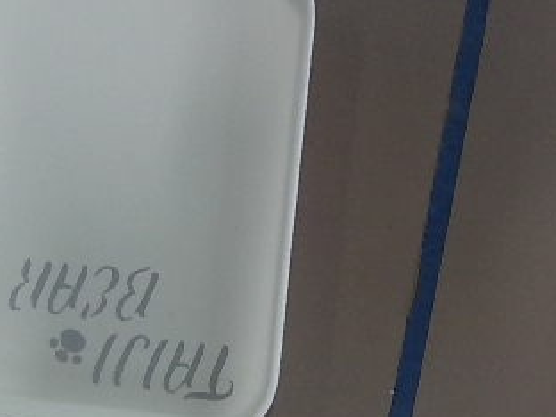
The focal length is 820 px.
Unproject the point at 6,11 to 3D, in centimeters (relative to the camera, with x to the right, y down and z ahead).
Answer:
(-12.4, -9.0, 37.4)

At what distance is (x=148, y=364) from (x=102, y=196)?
0.078 metres

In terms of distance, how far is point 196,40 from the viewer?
0.370m

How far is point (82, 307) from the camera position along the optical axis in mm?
370

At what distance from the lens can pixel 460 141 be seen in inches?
14.45

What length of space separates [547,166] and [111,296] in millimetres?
203

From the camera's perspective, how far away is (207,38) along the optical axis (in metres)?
0.370

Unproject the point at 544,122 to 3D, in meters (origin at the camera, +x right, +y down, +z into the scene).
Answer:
(0.119, -0.039, 0.366)

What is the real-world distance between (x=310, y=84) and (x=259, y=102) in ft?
0.081

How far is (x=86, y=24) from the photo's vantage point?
37.2 centimetres

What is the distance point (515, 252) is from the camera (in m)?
0.366

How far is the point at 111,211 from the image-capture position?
371mm

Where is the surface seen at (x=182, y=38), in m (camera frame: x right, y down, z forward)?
(-0.043, -0.077, 0.370)

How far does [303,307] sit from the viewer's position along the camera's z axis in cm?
36.8

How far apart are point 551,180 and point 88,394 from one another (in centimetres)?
22.7

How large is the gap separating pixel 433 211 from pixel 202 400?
13.3 centimetres

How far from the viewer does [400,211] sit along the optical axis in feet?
1.204

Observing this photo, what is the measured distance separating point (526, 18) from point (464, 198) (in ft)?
0.281
